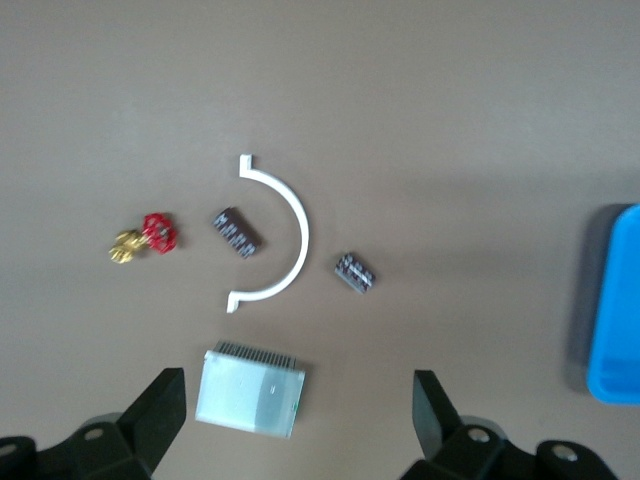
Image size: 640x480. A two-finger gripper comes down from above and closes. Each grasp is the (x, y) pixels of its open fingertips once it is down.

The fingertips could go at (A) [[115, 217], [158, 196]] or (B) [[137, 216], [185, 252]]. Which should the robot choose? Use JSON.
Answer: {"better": "B", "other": "misses"}

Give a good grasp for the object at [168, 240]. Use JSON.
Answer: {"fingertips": [[143, 242], [184, 219]]}

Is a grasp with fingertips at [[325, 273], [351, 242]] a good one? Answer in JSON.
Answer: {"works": false, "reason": "slips"}

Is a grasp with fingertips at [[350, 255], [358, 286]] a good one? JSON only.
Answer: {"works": false, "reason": "too_narrow"}

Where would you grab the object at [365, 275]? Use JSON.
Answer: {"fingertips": [[342, 285], [367, 256]]}

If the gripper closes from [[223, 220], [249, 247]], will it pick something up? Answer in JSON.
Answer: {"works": false, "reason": "too_narrow"}

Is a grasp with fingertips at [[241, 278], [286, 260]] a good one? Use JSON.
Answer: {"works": false, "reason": "misses"}

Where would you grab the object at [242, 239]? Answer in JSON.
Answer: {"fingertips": [[224, 243], [251, 220]]}

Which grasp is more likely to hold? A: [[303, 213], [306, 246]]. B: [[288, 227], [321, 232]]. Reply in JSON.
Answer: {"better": "B", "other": "too_narrow"}

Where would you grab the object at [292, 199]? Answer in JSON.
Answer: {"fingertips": [[294, 240], [316, 243]]}

